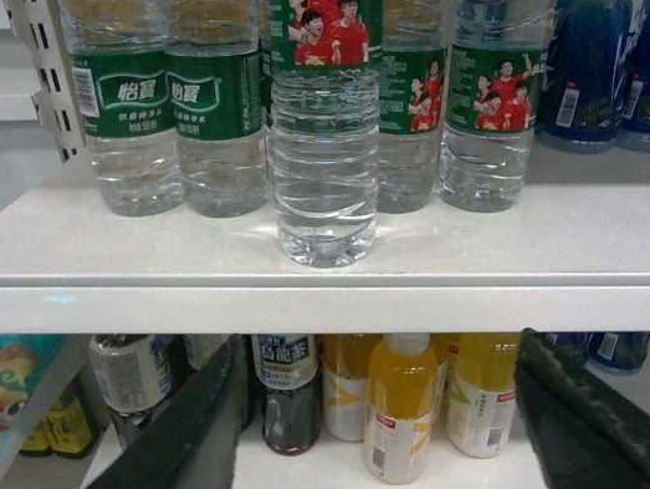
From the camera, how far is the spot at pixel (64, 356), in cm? approx. 58.6 cm
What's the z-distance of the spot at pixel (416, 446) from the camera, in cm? approx. 46.6 cm
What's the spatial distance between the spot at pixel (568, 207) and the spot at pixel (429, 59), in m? approx. 0.163 m
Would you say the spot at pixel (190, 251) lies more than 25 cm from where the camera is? yes
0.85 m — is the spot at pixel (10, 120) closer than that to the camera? yes
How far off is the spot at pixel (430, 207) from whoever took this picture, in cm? approx. 37.8 cm
